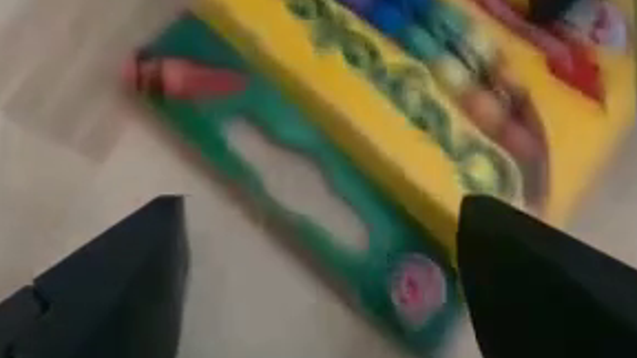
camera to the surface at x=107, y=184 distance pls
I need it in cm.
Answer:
about 11.4 cm
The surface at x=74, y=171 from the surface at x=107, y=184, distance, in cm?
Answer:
about 0.6 cm
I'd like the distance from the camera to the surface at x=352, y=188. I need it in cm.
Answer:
about 12.6 cm
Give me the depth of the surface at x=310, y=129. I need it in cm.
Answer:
about 12.8 cm
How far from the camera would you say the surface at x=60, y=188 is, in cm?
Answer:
about 10.8 cm
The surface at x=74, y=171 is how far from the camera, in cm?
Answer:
about 11.2 cm
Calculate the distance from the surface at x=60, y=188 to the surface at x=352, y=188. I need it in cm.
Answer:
about 4.9 cm
